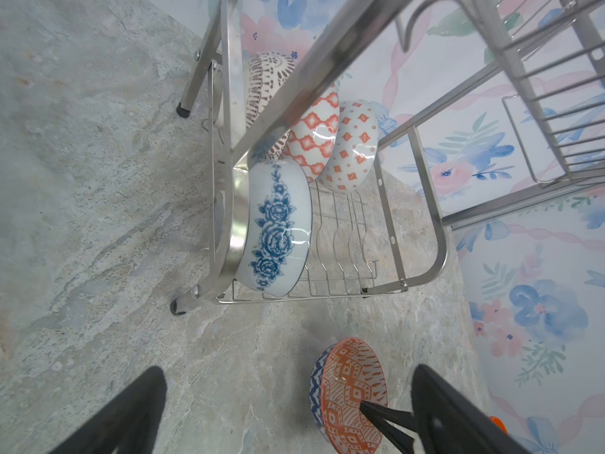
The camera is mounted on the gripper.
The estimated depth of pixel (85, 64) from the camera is 10.3 in.
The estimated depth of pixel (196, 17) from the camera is 14.7 in.
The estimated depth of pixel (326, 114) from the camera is 10.4 in.
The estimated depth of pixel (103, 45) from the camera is 11.1 in.
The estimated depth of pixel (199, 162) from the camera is 12.5 in.
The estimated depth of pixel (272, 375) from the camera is 11.6 in.
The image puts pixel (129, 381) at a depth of 8.2 in.
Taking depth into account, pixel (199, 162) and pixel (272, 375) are 10.2 in apart.
